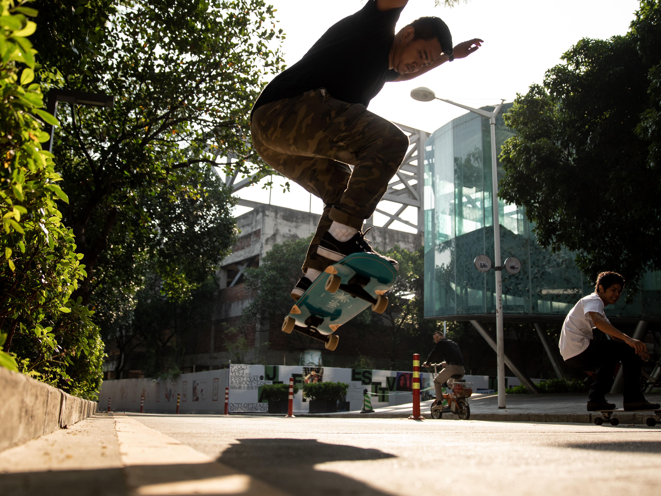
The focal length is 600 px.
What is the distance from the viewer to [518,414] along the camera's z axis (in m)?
12.2

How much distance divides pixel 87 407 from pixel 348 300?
412 centimetres

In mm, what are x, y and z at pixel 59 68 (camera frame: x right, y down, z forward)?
(-3246, -2148, 7080)

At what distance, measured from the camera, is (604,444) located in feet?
8.62

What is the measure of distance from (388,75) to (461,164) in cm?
2004

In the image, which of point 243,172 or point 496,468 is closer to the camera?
point 496,468

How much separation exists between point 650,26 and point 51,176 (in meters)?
13.5

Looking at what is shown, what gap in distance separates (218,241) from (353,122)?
1900 centimetres

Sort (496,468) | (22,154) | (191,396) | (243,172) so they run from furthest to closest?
(191,396)
(243,172)
(22,154)
(496,468)

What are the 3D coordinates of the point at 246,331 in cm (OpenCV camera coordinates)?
(-520, 511, 3715)

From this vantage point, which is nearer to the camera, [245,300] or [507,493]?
[507,493]

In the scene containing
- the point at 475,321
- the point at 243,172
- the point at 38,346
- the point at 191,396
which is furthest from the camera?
the point at 191,396

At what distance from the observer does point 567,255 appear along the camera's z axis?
20.3m

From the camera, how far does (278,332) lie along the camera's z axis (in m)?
37.0

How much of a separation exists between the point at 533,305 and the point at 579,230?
7592 millimetres

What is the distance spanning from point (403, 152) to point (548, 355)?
23.8 metres

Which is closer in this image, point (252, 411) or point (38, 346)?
point (38, 346)

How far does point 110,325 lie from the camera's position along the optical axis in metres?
27.7

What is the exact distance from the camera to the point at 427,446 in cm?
240

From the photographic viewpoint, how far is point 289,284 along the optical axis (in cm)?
3573

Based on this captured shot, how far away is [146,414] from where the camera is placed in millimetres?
15888

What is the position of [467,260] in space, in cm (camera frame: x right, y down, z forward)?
(509, 46, 2246)

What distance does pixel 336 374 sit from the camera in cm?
2886
